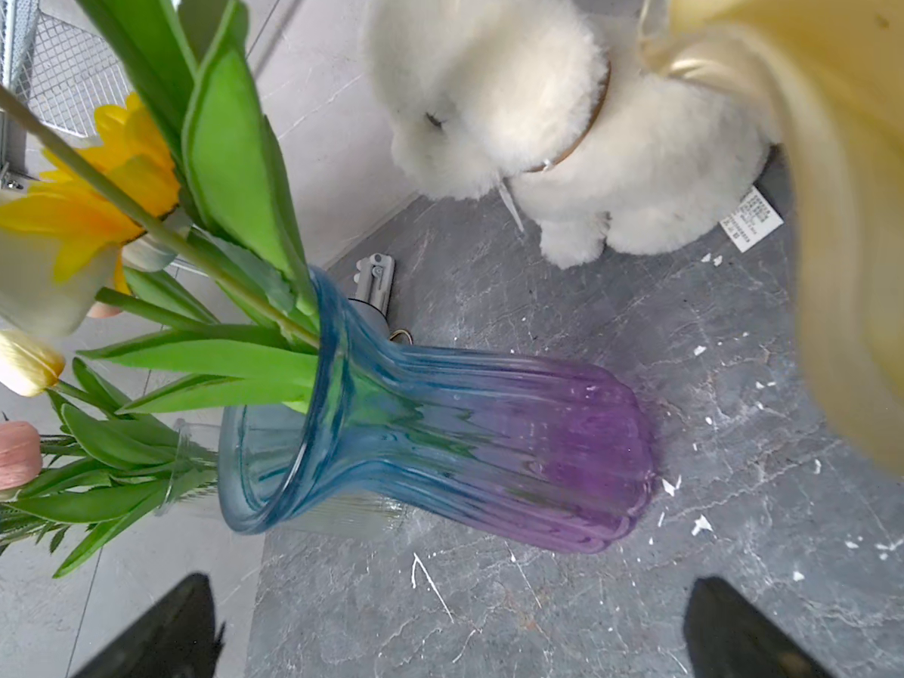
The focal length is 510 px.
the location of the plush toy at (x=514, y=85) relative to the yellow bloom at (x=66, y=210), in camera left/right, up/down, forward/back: 127 mm right, 59 mm up and 66 mm forward
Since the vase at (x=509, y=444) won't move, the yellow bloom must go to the right in the image to meet it.
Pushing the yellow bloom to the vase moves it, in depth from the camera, farther
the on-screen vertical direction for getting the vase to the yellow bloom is up
